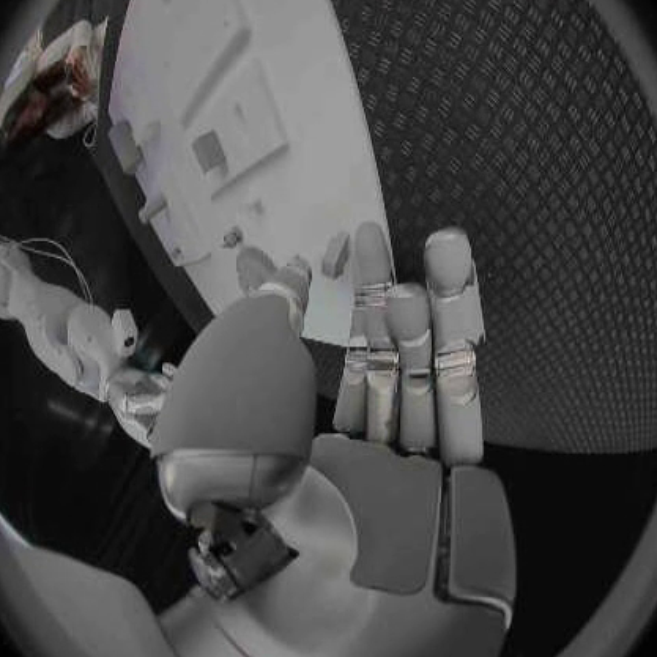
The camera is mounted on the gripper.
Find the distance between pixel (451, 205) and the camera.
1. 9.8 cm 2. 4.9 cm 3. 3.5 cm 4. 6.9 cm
1
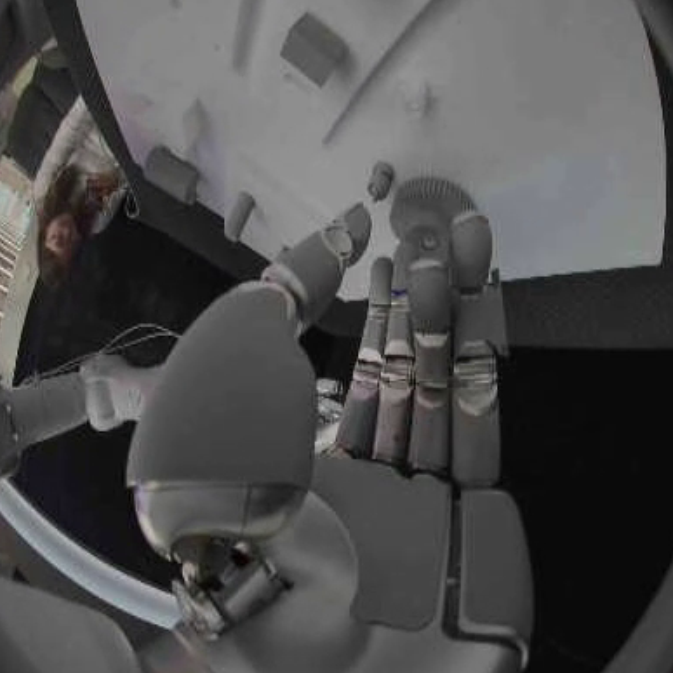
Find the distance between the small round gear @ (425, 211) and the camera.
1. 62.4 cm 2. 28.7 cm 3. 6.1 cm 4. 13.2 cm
4
